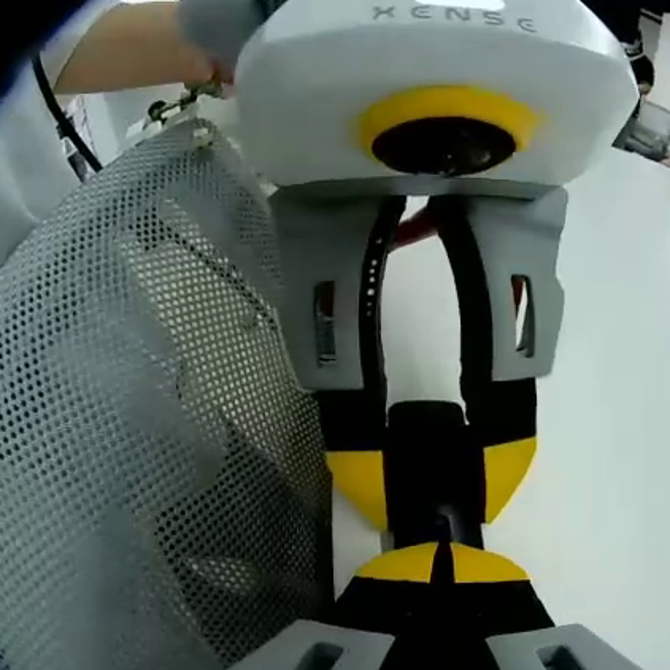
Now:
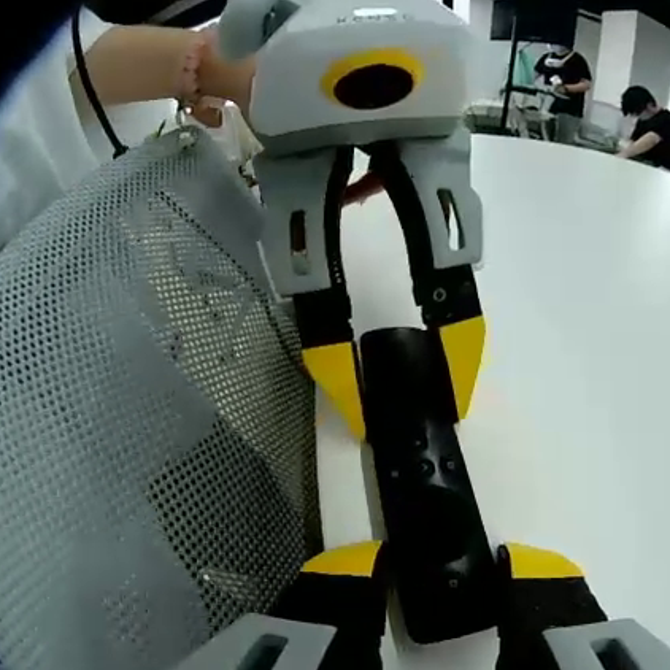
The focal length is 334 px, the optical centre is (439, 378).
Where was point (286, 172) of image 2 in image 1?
[310, 224]
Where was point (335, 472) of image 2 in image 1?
[354, 557]
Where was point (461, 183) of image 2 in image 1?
[544, 269]
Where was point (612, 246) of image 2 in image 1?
[667, 292]
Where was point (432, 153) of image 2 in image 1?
[511, 223]
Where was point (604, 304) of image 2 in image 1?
[653, 372]
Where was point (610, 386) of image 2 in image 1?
[644, 480]
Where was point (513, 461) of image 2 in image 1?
[534, 562]
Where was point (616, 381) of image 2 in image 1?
[651, 474]
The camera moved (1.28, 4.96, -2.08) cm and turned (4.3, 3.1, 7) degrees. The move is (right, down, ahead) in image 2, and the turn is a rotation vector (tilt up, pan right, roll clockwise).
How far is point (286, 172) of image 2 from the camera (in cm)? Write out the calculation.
Match in image 1: (310, 224)
Lens distortion: too large to triangulate
Depth ≈ 10.2 cm
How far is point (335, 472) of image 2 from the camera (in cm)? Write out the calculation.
Match in image 1: (354, 557)
Lens distortion: too large to triangulate
Depth ≈ 14.0 cm
